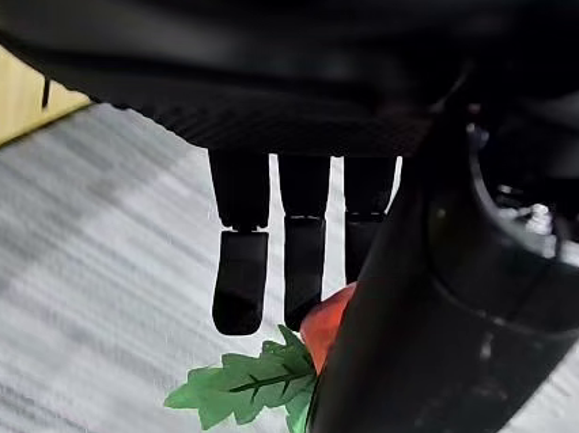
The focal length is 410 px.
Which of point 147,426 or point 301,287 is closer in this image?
point 301,287

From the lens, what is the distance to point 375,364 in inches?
2.41

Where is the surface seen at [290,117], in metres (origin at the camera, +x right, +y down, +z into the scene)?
(0.000, -0.015, 0.068)

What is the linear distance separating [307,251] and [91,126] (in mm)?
1019

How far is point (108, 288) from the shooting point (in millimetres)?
807

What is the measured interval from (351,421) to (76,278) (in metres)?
0.823

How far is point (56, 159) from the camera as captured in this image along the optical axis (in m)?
0.945

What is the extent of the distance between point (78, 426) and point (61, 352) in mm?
122

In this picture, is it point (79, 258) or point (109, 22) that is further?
point (79, 258)

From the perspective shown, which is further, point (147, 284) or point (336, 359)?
point (147, 284)

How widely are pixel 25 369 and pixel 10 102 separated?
0.425 metres

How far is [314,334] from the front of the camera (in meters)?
0.129

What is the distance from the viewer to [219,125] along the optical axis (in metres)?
0.076

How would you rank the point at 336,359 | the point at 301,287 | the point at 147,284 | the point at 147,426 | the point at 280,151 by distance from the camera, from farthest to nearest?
the point at 147,284 > the point at 147,426 > the point at 301,287 > the point at 280,151 > the point at 336,359

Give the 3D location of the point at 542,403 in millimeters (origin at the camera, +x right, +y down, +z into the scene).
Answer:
(841, 622, 1226)

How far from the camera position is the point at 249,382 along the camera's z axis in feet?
0.442

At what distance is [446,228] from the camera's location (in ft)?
0.161

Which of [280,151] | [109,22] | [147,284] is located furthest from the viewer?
[147,284]

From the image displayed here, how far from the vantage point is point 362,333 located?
0.206 ft

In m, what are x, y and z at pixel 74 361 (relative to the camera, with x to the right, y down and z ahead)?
(-0.339, 0.234, 0.696)

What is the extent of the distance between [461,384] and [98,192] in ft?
3.224

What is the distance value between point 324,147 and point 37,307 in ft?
2.555

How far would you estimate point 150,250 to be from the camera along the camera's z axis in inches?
35.76
